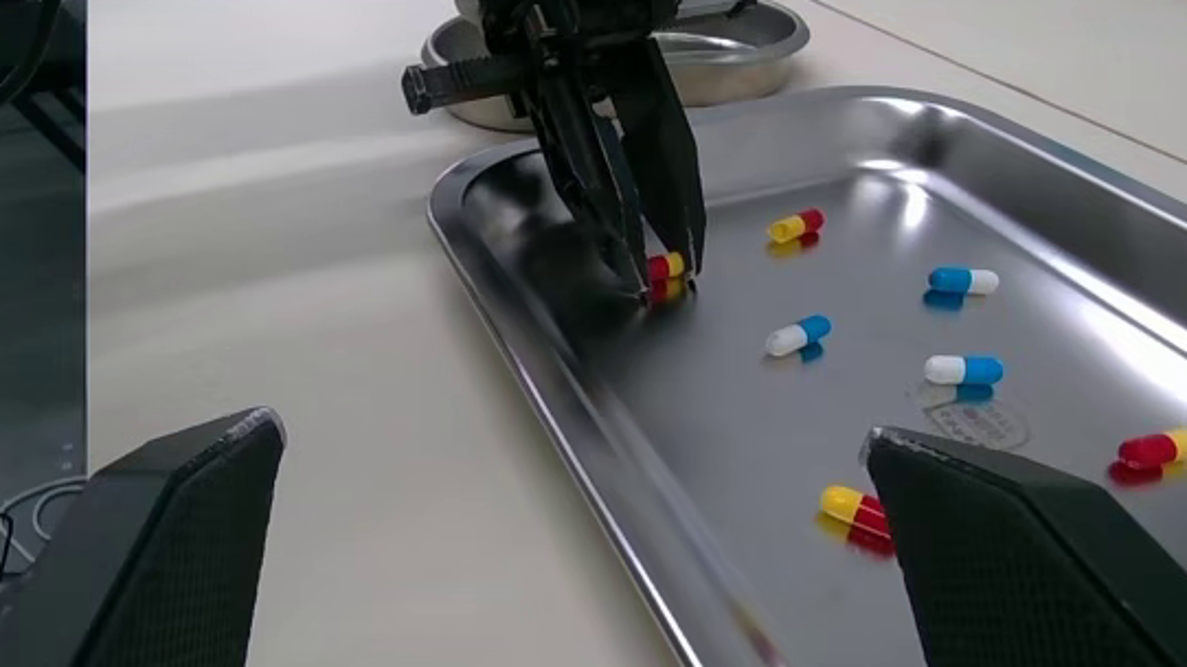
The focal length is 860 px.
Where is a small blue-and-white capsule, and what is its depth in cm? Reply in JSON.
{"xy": [810, 328], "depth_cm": 24.1}
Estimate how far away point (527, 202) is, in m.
0.290
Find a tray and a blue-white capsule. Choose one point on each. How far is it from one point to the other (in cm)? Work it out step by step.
Tray: pixel (698, 446), depth ≈ 21.1 cm
Blue-white capsule: pixel (942, 369), depth ≈ 22.6 cm
Gap in the image plane ≈ 7.2 cm
Depth gap = 22.6 - 21.1 = 1.5 cm
Total distance = sqrt(gap in the image plane^2 + depth gap^2) = sqrt(7.2^2 + 1.5^2) = 7.4 cm
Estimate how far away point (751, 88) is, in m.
0.368
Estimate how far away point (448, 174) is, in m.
0.277
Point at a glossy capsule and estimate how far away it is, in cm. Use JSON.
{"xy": [1148, 453], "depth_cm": 19.9}
